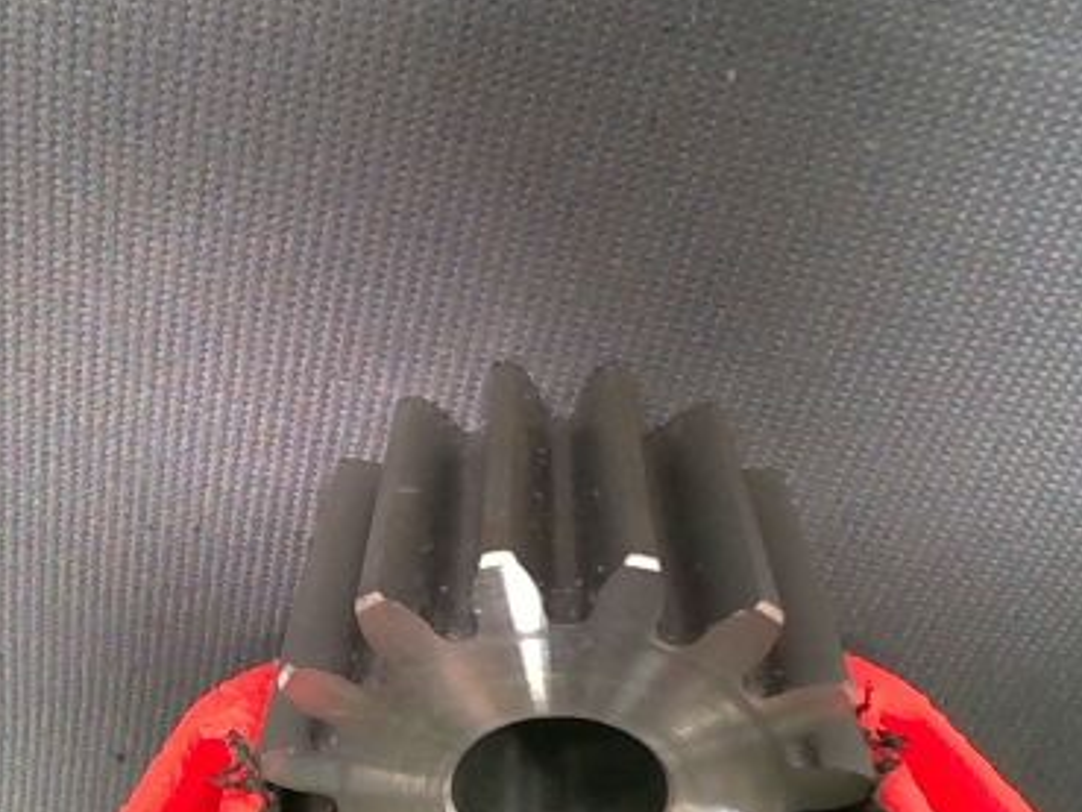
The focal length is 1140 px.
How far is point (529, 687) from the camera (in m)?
0.071
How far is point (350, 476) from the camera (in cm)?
8.7
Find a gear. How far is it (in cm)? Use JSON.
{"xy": [626, 546], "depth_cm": 6.9}
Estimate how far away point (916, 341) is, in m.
0.083
